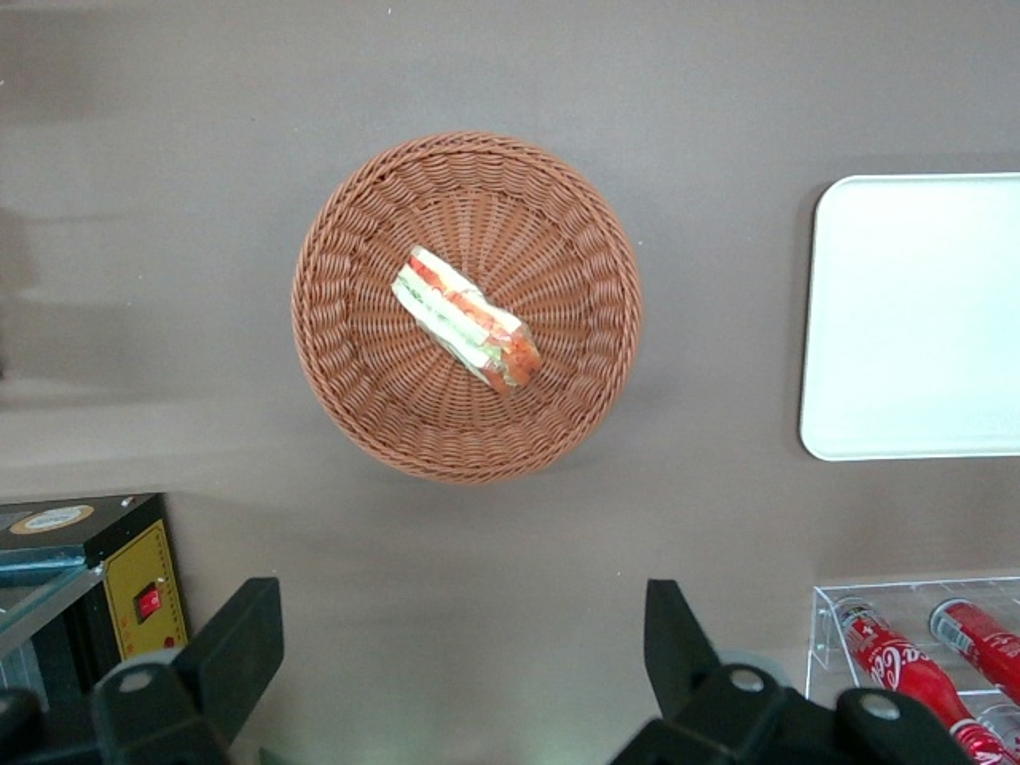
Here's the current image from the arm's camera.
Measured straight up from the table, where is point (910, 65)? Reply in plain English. It's 0.0 inches up.
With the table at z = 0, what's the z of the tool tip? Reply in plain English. The drop is 16.7 inches.
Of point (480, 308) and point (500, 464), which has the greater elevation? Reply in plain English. It's point (480, 308).
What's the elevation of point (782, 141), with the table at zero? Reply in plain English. Its height is 0.0 inches.
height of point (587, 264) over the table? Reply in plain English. It's 0.7 inches up.
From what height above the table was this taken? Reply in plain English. It's 22.6 inches up.
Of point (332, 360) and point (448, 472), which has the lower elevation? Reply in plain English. Point (332, 360) is lower.
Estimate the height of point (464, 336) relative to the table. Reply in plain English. It's 4.3 inches up.
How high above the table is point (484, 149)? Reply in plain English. Its height is 2.0 inches.
